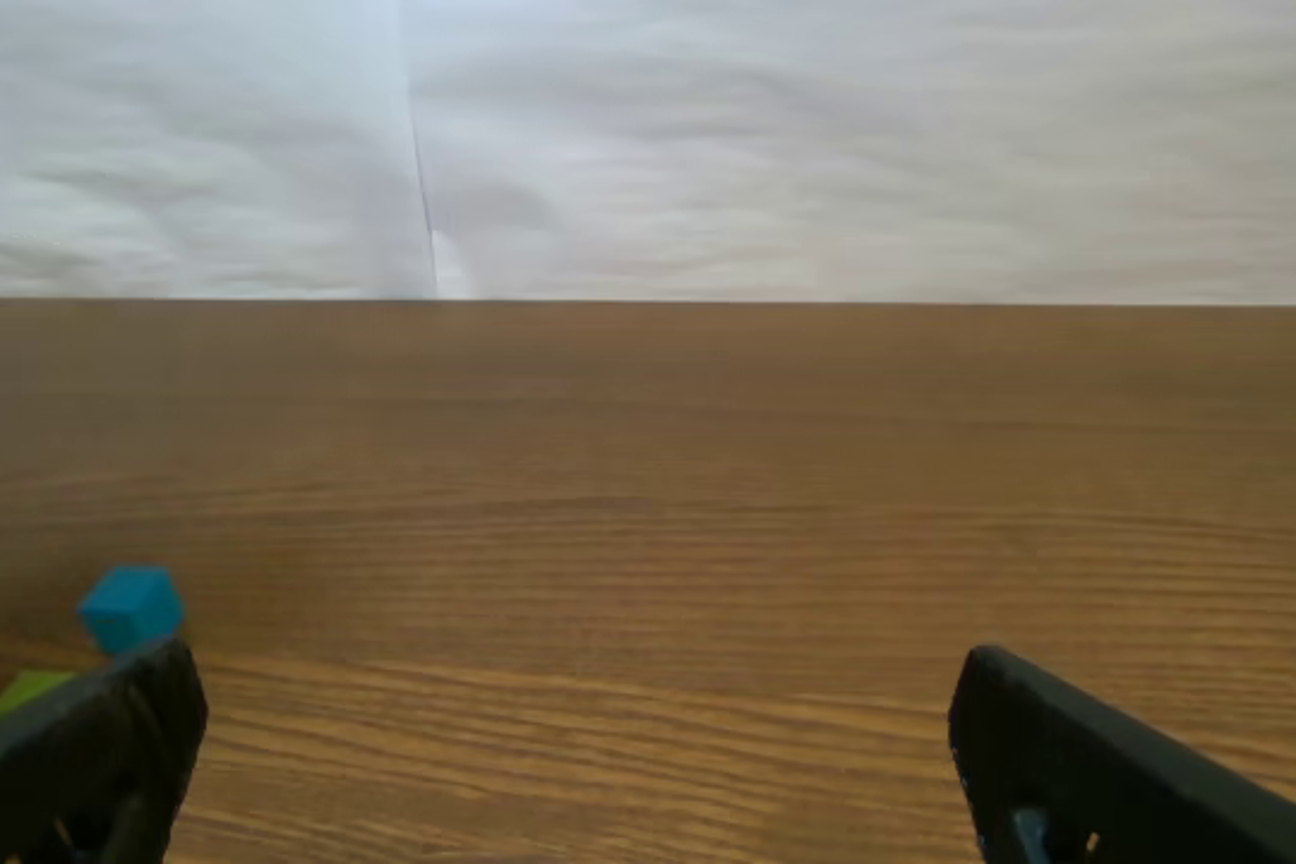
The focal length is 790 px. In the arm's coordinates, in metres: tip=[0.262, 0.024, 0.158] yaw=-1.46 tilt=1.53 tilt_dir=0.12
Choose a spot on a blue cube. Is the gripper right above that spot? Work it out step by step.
Blue cube: at (130, 608)
Going straight down, the gripper lands: below the image
Error right in the image ≈ -0.199 m
Error up in the image ≈ 0.173 m
Image right, in the arm's axes = (cos(yaw), sin(yaw)) = (cos(-1.46), sin(-1.46)) = (0.111, -0.994)
Image up, in the arm's axes = (-sin(yaw), cos(yaw)) = (0.994, 0.111)
Move = error right × image right + error up × image up = -0.199 × (0.111, -0.994) + 0.173 × (0.994, 0.111) = (0.150, 0.217) m
New position = tip + move = (0.262, 0.024) + (0.150, 0.217) = (0.412, 0.241) m
Length of the move = √(0.150² + 0.217²) = 0.264 m
Lined up (within 0.02 m)? 0.264 ≥ 0.02, so no
